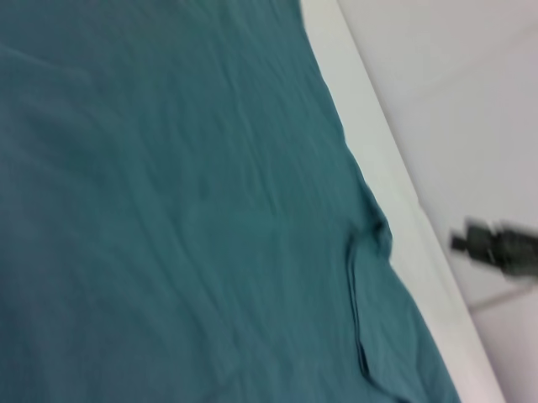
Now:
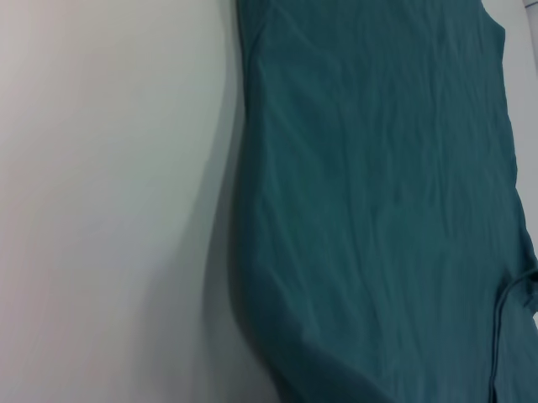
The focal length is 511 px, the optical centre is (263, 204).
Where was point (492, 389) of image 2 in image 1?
[358, 345]
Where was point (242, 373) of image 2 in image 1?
out of view
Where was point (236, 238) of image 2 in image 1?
out of view
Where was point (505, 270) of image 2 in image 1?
[351, 226]
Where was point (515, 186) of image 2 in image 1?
[345, 143]
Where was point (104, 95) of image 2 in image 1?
out of view
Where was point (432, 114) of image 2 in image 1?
[232, 98]
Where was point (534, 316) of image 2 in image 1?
[389, 260]
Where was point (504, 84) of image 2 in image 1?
[313, 49]
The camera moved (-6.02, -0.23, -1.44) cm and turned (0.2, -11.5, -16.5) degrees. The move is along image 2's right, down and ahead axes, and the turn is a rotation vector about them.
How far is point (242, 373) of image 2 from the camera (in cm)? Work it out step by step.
Same point in image 1: out of view, so can't triangulate
Estimated depth ≈ 20.4 cm
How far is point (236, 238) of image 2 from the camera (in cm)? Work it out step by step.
Same point in image 1: out of view, so can't triangulate
Estimated depth ≈ 21.9 cm
